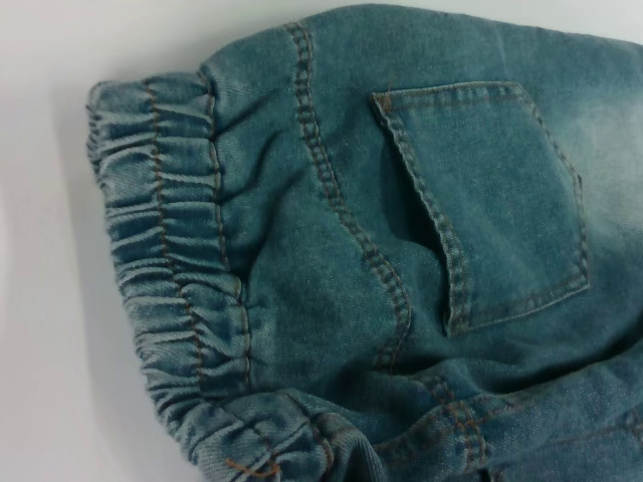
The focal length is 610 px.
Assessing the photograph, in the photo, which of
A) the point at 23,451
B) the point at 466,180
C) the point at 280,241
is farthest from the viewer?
the point at 466,180

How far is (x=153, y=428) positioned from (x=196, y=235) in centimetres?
6.4

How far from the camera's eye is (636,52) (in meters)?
0.385

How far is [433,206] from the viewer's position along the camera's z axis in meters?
0.263

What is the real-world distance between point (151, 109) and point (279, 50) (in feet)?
0.192

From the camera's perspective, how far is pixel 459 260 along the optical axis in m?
0.260

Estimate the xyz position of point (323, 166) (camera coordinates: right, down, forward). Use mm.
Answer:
(3, -32, 248)

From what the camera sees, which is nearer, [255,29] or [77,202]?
[77,202]

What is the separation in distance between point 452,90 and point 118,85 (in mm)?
162

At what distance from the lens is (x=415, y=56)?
283 millimetres

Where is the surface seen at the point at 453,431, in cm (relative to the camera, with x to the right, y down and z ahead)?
(4.9, 6.6, 21.6)

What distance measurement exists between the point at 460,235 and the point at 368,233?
0.046 meters

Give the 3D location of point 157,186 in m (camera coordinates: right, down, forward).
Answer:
(-0.053, -0.019, 0.205)

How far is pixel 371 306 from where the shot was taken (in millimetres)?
223

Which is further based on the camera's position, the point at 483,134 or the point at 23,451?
the point at 483,134

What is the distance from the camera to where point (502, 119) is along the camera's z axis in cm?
31.1

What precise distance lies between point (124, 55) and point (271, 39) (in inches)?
2.15

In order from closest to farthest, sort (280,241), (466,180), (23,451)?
(23,451) → (280,241) → (466,180)

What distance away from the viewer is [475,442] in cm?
21.6

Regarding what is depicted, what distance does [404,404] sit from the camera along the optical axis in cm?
22.7

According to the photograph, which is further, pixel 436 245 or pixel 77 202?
pixel 436 245

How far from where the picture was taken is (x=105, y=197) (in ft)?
0.669

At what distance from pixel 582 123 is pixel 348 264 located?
0.637 feet
